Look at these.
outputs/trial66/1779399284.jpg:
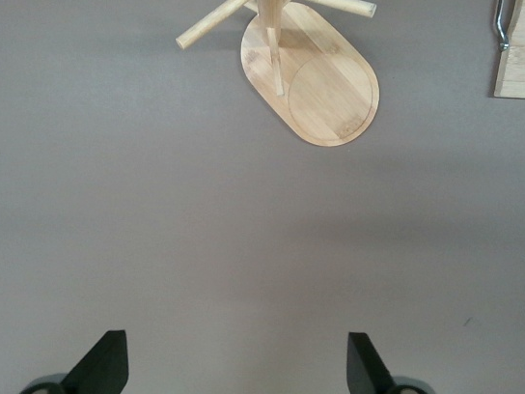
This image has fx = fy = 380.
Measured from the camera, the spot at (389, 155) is 561 millimetres away.
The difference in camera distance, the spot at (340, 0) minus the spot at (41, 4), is -238 millimetres.
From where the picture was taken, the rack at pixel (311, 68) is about 529 millimetres away.
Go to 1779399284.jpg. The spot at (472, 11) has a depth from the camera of 519 millimetres.
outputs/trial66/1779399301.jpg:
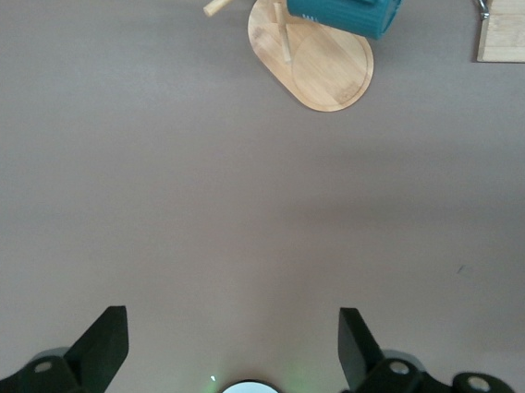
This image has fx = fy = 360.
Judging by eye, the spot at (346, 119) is 594 millimetres from the camera.
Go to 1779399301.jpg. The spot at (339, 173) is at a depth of 616 millimetres.
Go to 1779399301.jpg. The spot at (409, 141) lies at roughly 603 millimetres from the camera.
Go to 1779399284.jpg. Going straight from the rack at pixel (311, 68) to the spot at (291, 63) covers 28 millimetres.
